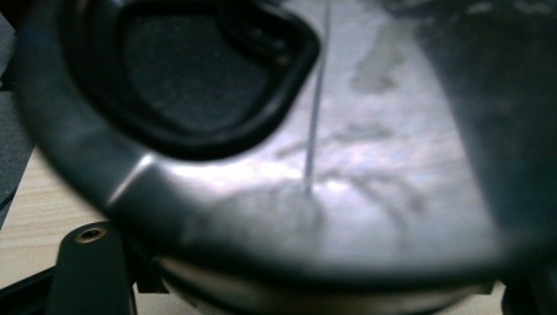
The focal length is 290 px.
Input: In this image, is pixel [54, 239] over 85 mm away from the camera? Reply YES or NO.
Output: YES
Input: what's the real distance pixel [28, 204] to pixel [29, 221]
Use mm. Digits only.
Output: 12
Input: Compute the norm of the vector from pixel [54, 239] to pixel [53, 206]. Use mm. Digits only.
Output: 22
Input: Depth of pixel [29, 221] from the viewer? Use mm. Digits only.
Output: 158
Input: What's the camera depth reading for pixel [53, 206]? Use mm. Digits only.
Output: 163
